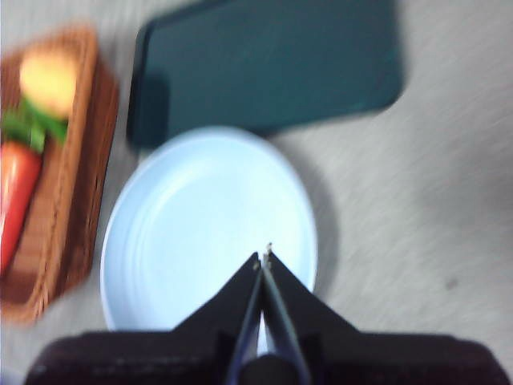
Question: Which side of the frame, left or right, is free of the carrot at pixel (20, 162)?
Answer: right

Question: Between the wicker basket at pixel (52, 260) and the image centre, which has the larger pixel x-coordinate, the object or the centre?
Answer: the centre

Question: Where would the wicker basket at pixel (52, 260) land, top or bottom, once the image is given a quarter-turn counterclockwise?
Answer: bottom

